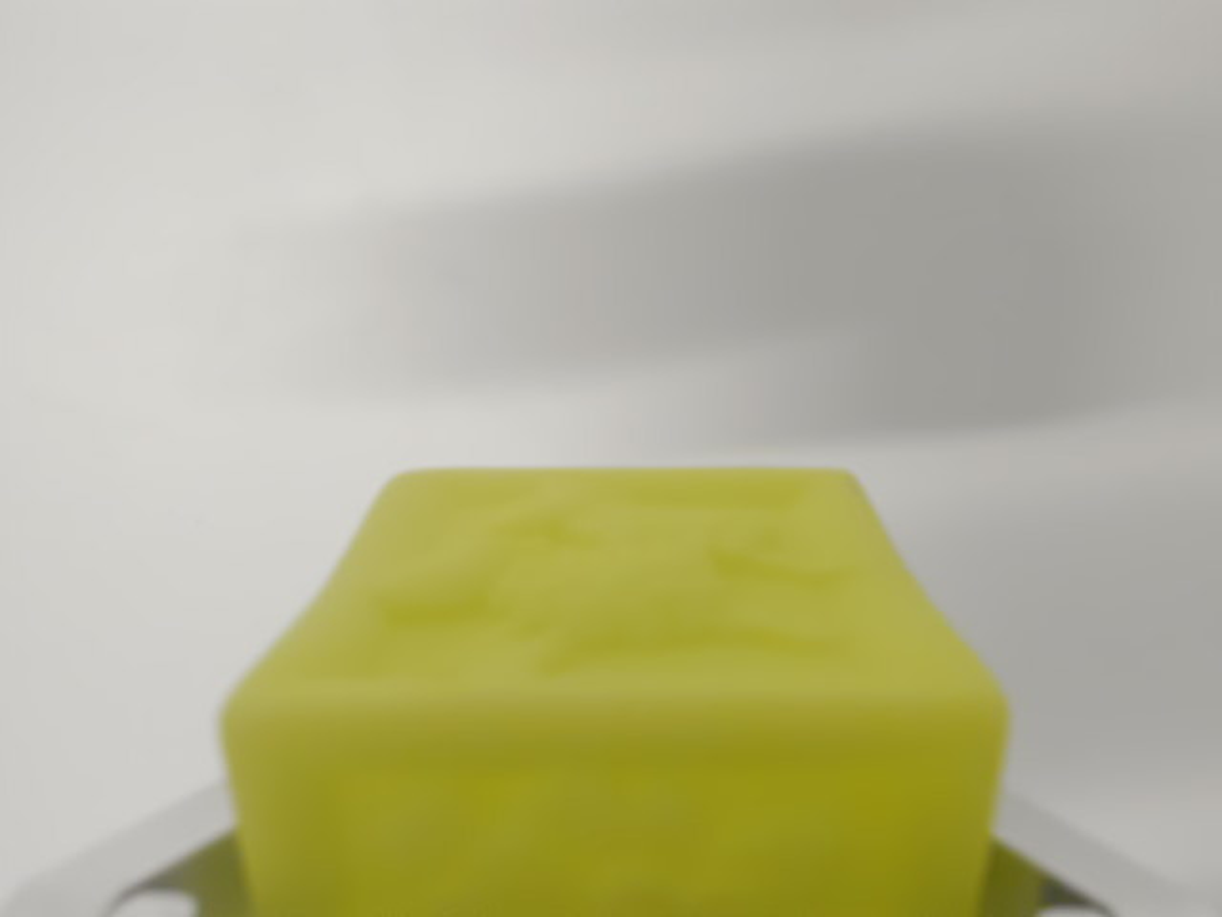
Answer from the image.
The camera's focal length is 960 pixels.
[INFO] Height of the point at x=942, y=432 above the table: 0.0 inches
